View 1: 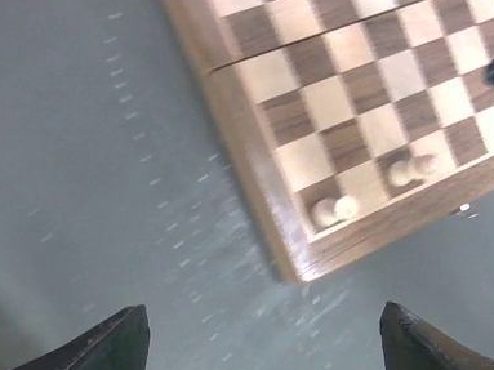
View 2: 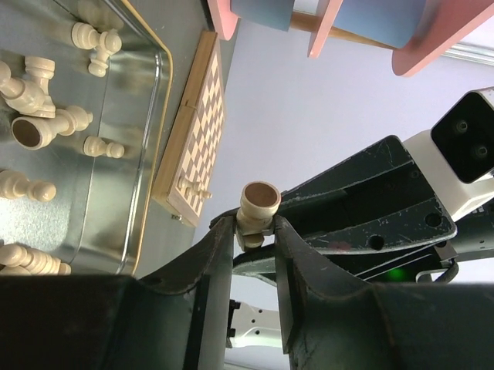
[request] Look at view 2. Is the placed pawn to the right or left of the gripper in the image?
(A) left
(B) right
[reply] A
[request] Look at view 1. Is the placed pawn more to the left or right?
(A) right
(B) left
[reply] A
